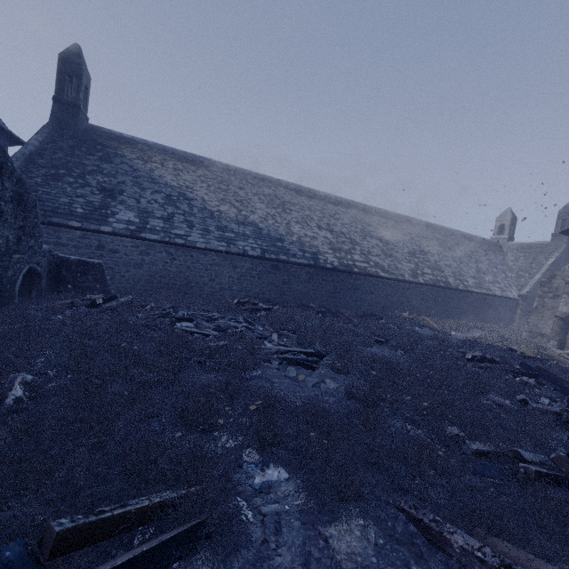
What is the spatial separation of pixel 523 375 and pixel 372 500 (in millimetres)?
8290

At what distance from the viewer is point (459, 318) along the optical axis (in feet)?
73.8

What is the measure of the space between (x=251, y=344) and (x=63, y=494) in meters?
5.14

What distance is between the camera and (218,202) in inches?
668

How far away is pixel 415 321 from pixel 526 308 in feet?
50.3

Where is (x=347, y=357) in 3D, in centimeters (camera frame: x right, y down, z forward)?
(180, 210, 815)

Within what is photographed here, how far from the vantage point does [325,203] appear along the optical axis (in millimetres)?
23016

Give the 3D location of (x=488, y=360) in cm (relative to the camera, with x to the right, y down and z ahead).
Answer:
(689, 257, 960)

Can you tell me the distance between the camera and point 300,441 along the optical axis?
3807mm

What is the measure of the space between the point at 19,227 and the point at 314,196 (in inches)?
742

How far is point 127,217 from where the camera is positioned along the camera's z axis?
13445 millimetres

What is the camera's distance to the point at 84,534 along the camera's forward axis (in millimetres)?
2033

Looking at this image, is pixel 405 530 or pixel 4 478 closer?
pixel 4 478

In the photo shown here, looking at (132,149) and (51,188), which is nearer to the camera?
(51,188)

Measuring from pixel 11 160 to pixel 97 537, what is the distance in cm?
876

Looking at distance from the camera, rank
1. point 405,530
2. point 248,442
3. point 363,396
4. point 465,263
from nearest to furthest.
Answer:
point 405,530
point 248,442
point 363,396
point 465,263

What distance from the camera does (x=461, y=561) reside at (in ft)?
7.93

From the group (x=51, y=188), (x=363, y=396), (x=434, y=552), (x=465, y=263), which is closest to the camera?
(x=434, y=552)

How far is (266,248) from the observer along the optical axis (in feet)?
52.3

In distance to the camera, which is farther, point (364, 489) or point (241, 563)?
point (364, 489)

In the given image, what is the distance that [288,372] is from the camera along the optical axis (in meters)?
6.67

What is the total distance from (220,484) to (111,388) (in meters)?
2.30

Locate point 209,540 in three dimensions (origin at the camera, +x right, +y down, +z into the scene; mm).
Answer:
(-651, 2215, 2465)
